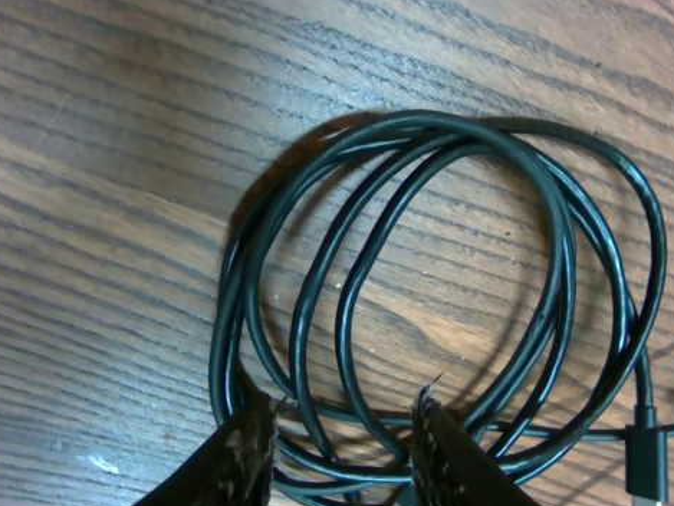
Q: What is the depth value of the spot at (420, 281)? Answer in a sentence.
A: It's roughly 153 millimeters from the lens.
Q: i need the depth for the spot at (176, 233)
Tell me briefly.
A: Looks like 132 millimeters.
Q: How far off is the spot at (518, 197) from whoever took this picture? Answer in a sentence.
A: That's 154 millimeters.
